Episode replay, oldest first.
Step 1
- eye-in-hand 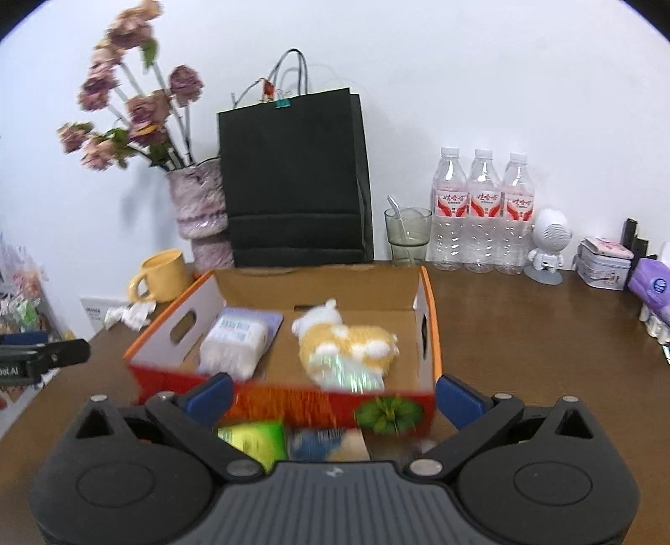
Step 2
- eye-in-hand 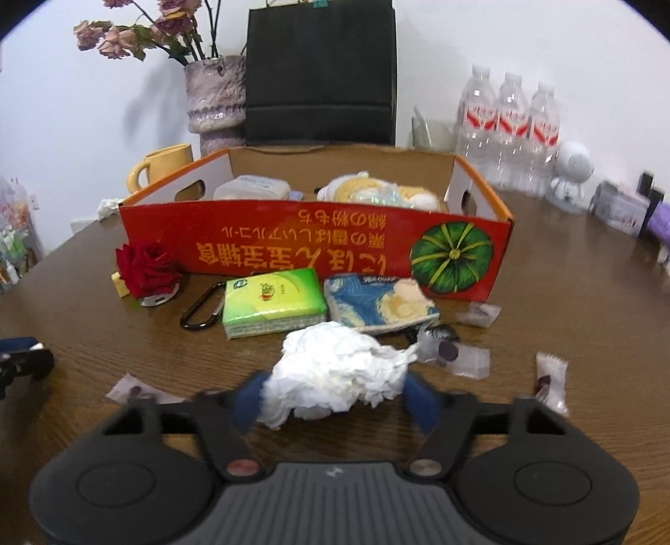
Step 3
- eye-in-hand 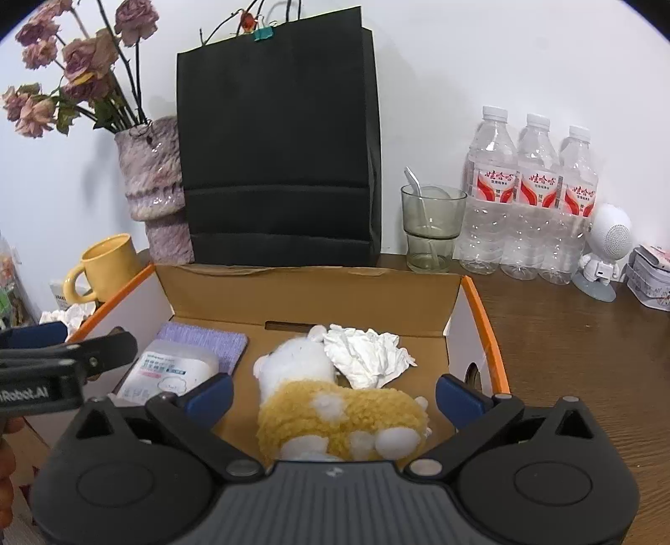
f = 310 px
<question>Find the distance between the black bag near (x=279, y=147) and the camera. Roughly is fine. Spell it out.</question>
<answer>thirty-two centimetres</answer>
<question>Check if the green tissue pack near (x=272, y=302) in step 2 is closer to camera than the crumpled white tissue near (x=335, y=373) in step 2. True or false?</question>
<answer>false</answer>
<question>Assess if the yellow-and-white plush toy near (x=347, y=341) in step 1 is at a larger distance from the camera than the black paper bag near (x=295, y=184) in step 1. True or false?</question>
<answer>false</answer>
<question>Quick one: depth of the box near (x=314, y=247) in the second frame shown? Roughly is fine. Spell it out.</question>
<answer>twenty-two centimetres</answer>
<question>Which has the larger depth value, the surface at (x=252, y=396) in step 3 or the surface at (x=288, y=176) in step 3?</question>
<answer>the surface at (x=288, y=176) in step 3</answer>
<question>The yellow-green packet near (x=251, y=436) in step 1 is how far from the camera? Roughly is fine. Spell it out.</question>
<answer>twenty-six centimetres</answer>
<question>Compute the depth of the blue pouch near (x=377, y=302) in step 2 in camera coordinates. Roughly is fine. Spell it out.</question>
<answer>twenty centimetres</answer>
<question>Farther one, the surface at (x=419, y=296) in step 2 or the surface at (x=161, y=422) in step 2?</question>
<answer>the surface at (x=419, y=296) in step 2</answer>
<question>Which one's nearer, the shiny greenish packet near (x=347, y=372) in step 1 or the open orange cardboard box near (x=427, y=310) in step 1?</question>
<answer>the shiny greenish packet</answer>
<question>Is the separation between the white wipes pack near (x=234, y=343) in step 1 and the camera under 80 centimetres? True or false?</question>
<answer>true</answer>
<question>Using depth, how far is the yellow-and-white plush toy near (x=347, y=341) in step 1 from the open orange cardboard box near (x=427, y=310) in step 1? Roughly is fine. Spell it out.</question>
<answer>ten centimetres</answer>
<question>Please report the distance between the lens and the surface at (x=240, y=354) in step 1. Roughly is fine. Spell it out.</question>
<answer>thirty-three centimetres</answer>
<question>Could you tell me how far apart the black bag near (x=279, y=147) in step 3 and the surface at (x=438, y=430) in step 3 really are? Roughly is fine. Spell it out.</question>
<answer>thirty-two centimetres</answer>
